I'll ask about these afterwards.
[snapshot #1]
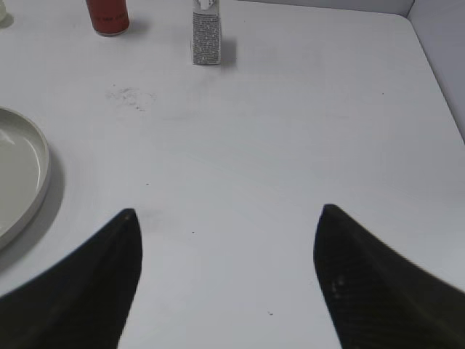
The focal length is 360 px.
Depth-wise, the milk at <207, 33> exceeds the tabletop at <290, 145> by 6.5 cm.
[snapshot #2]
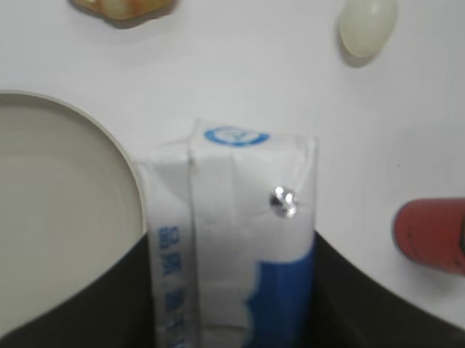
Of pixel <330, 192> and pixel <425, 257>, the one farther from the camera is pixel <330, 192>.
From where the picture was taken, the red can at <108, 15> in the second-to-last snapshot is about 52.8 cm away.
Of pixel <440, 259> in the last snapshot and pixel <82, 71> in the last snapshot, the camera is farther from pixel <82, 71> in the last snapshot.
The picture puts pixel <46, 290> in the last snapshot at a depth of 28.6 cm.
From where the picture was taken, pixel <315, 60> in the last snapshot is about 33.0 cm away.
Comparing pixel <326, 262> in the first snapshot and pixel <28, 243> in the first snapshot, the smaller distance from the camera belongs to pixel <326, 262> in the first snapshot.
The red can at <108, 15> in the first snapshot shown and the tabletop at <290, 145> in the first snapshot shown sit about 33.8 cm from each other.
